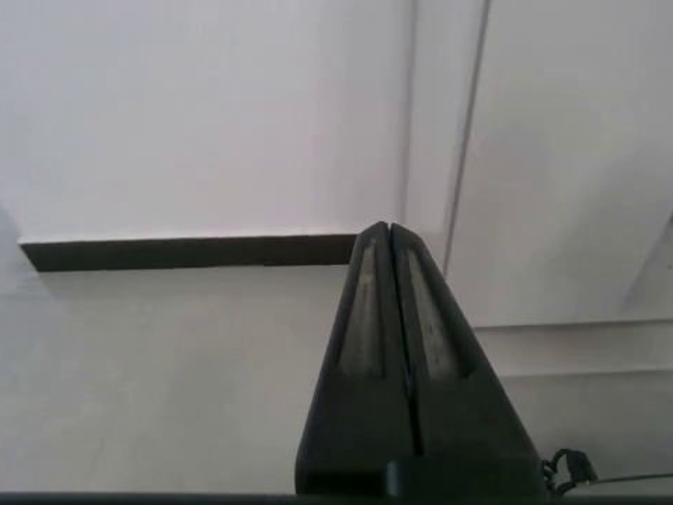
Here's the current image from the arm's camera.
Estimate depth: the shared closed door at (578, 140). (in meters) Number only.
0.349
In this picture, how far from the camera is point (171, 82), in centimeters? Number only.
53.2
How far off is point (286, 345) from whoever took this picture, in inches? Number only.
23.8
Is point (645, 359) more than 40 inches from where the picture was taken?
no
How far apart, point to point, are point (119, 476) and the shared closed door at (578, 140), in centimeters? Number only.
54.6
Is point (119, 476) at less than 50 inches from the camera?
yes
